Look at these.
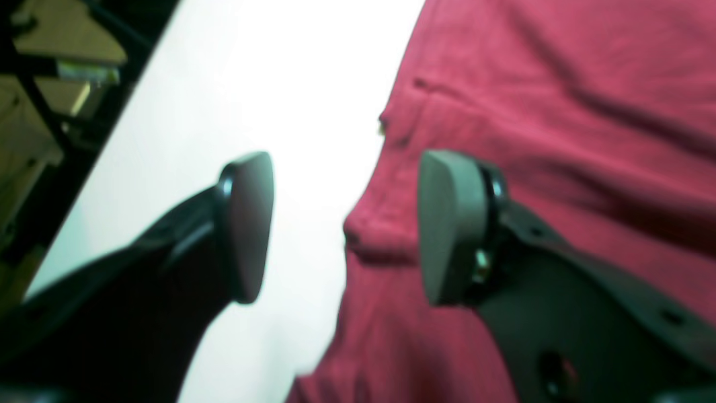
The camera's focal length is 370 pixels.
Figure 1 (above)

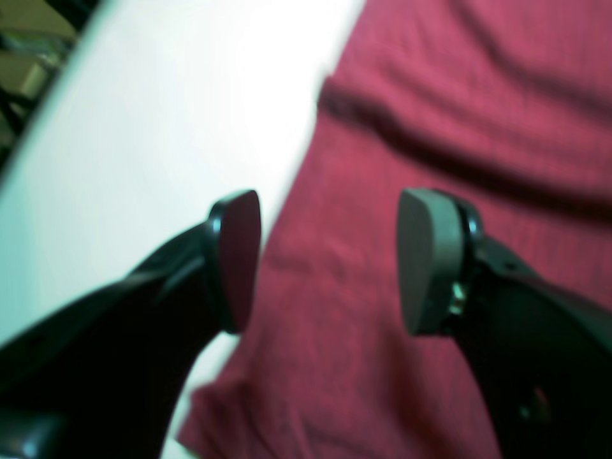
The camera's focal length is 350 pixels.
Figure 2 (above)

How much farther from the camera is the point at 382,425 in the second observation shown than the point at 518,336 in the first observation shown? 7.1 cm
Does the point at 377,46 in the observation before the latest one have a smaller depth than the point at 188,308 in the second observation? No
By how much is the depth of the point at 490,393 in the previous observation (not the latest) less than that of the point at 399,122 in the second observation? 3.0 cm
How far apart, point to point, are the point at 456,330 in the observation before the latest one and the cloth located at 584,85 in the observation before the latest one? Approximately 14.3 cm
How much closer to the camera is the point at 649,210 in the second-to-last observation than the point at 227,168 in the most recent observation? 5.9 cm
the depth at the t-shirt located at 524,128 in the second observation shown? Approximately 16.8 cm
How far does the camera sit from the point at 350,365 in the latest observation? Approximately 16.5 cm
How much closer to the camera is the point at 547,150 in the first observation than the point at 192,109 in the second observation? 6.5 cm
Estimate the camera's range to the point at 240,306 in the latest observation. Approximately 9.7 cm
